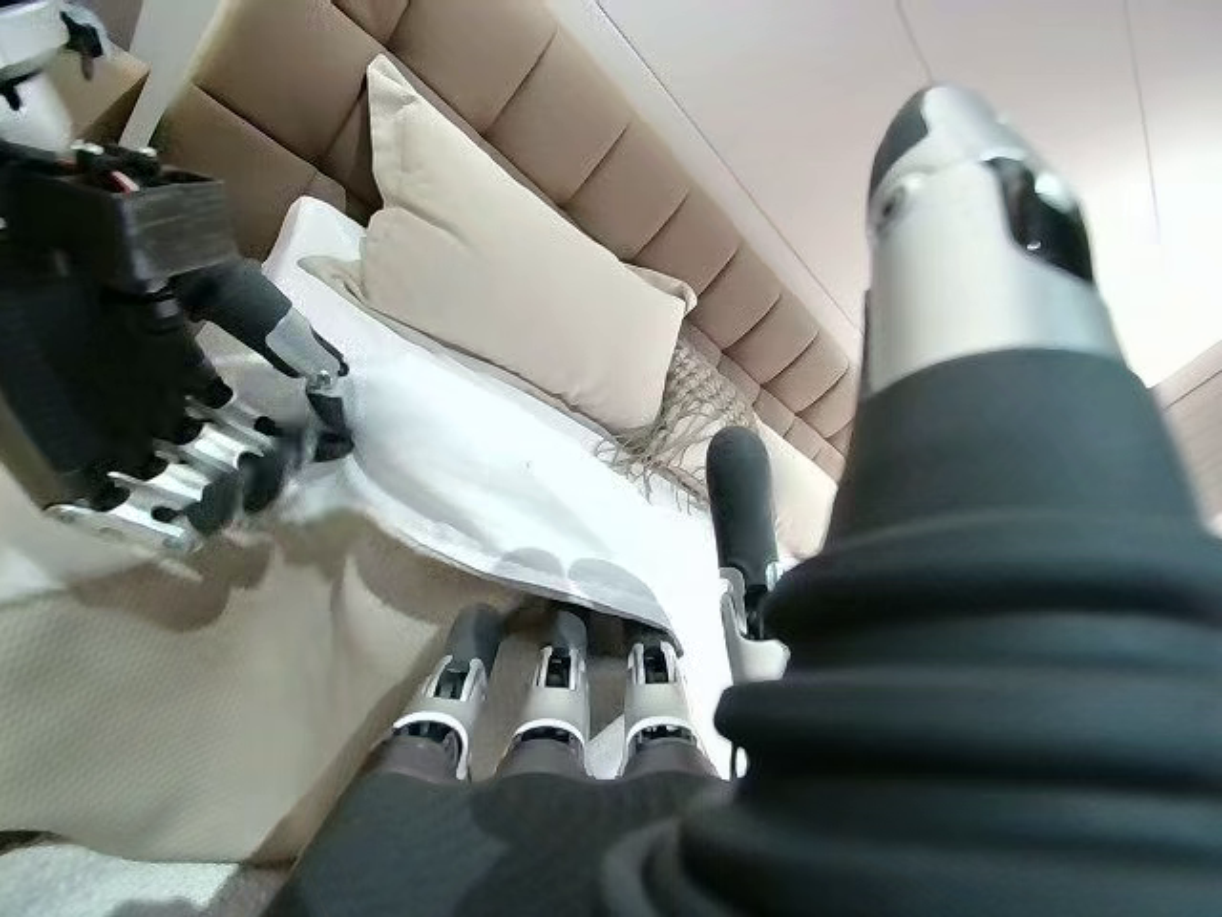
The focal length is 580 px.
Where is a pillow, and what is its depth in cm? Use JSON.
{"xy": [468, 258], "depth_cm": 81.9}
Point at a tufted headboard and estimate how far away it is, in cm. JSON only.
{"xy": [270, 119], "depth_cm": 83.2}
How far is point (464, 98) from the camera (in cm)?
91.4
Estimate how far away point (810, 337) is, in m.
1.485
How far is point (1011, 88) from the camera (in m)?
1.206
